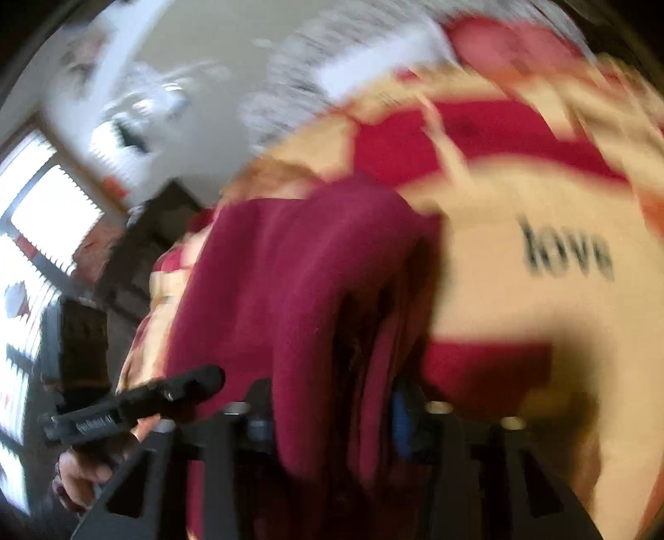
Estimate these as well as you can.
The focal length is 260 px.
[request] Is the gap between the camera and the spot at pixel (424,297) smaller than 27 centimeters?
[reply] yes
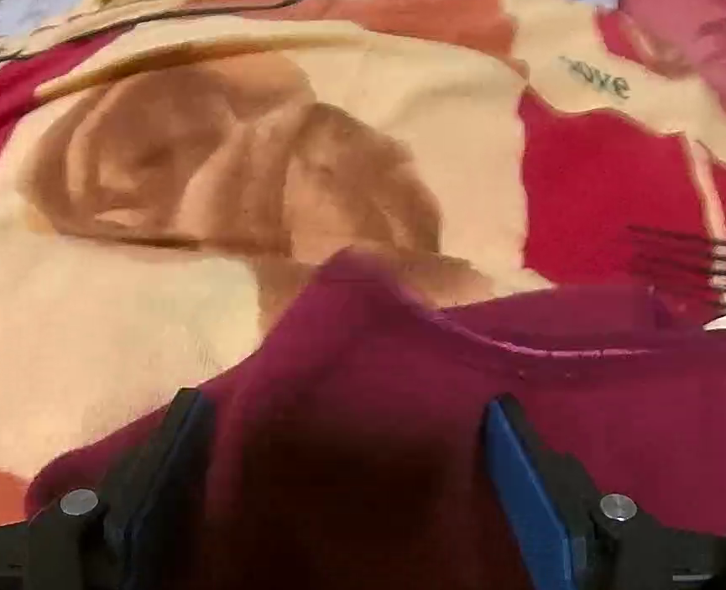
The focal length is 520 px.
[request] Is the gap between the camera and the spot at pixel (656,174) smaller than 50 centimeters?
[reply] yes
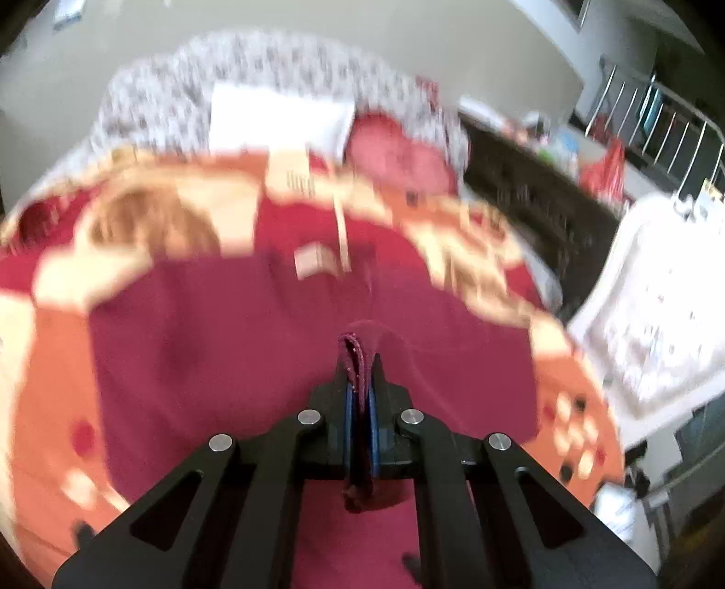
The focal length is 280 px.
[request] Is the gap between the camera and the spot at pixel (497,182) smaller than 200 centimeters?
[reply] yes
